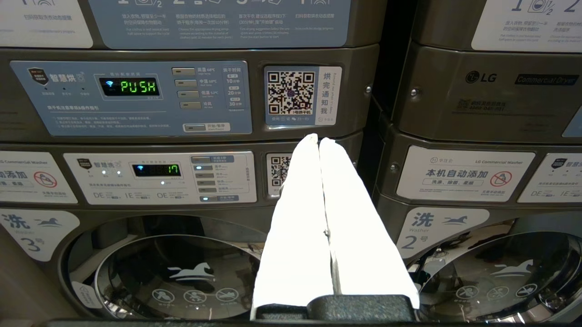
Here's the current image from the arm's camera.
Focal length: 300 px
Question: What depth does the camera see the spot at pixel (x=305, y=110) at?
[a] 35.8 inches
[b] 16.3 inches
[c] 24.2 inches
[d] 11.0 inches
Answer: b

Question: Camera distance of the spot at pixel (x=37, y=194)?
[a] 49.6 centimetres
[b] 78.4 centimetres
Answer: a

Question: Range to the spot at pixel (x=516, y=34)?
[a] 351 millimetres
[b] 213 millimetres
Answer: a

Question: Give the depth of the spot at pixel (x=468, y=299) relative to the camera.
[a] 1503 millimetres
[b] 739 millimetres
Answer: b

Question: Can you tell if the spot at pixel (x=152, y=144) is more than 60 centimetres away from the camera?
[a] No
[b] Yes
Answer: a

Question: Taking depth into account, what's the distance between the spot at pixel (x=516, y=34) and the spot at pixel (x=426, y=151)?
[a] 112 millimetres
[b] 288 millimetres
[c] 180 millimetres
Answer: c

